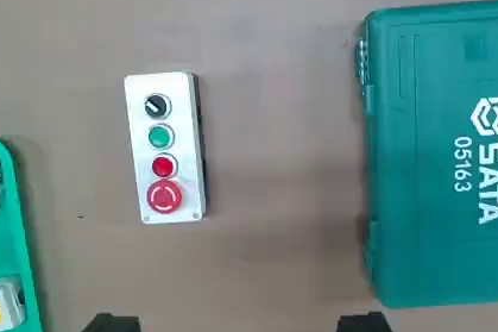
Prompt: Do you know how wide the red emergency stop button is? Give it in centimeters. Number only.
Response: 3.9

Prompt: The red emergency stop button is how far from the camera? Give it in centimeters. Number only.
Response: 50.7

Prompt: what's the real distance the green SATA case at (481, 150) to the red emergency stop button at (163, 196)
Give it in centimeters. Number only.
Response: 35.6

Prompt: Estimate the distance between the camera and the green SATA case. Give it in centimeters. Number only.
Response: 50.9

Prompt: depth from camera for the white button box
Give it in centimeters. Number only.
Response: 50.8

